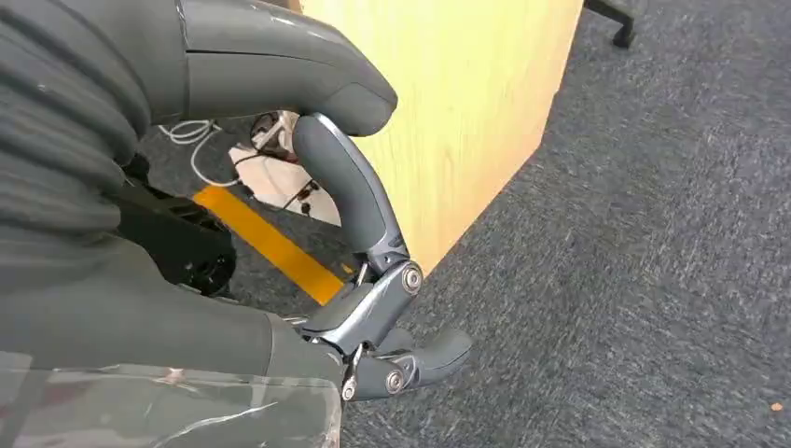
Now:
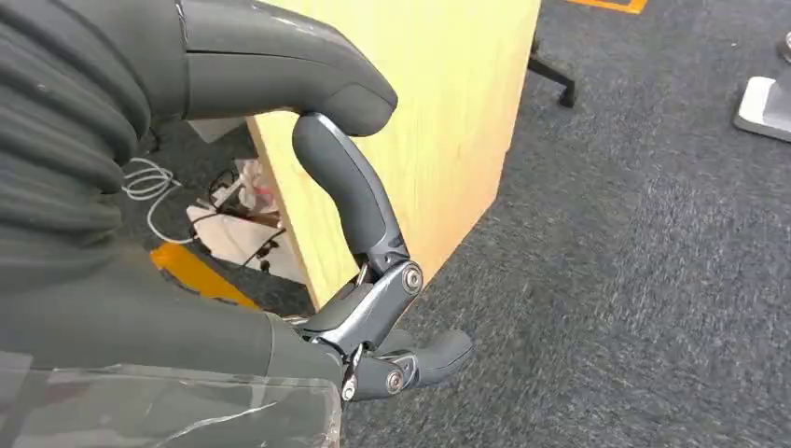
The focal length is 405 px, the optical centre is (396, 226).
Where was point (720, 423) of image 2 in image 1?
[768, 378]
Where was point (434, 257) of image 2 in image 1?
[474, 203]
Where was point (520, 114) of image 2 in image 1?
[571, 55]
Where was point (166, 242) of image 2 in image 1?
[210, 184]
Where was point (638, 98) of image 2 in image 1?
[704, 37]
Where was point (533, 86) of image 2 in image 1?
[585, 25]
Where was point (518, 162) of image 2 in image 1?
[565, 108]
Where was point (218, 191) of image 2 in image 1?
[257, 136]
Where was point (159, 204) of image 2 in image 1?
[202, 148]
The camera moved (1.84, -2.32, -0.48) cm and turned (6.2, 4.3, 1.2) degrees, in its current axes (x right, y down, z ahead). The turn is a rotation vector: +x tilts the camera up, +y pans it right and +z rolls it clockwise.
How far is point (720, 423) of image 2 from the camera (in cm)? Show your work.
Match in image 1: (768, 378)
Lens distortion: small
With the camera's turn undone = (768, 378) rotated by (-6.2, -4.3, -1.2) degrees = (734, 411)
Disparity in x = 734 - 720 = 14 px
Pixels from centre = 734 - 396 = 338 px
Depth = (focal length · move right - pixels from centre · move ahead) / disparity = (405 · 1.84 - 338 · (-0.48)) / 14 = (745.2 - (-162.24)) / 14 = 907.44 / 14 = 64.8 cm
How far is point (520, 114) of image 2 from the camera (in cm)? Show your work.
Match in image 1: (571, 55)
Lens distortion: small
With the camera's turn undone = (571, 55) rotated by (-6.2, -4.3, -1.2) degrees = (527, 105)
Disparity in y = 105 - 114 = -9 px, too small to triangulate
Depth ≈ 114.8 cm
